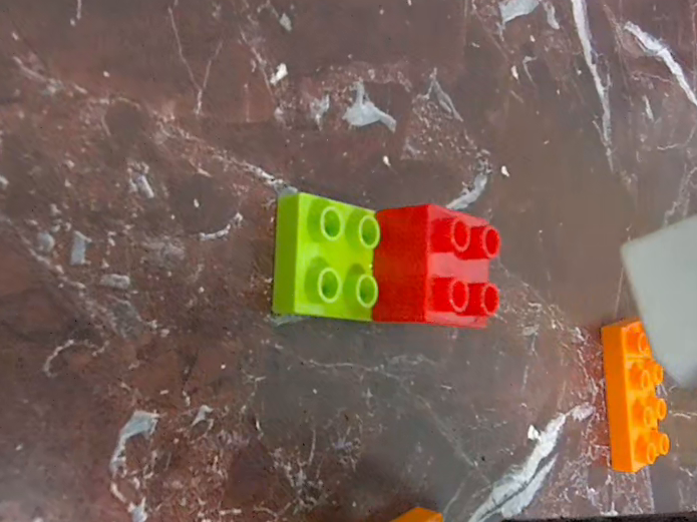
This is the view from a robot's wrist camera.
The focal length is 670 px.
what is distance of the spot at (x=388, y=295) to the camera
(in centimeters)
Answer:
20.7 cm
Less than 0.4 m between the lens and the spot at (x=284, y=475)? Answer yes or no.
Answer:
yes
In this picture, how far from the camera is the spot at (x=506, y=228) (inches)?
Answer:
11.5 in
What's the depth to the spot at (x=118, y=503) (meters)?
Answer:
0.150 m
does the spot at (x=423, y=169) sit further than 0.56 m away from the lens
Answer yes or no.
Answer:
no
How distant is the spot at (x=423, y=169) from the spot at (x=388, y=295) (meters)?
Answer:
0.061 m
